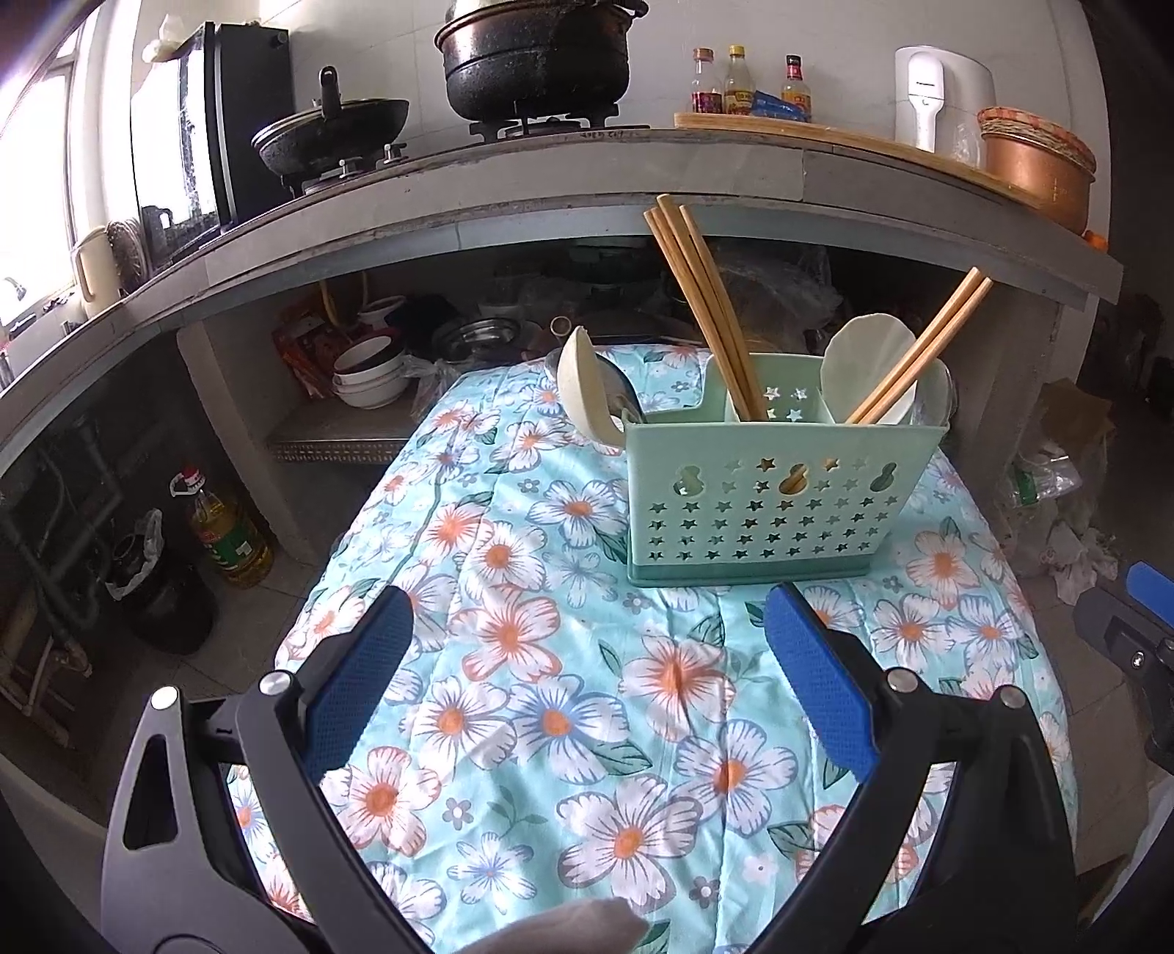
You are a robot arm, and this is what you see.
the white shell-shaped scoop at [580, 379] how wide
2 cm
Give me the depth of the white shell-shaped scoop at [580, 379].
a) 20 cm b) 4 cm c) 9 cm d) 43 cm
a) 20 cm
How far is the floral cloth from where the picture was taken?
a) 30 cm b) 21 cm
b) 21 cm
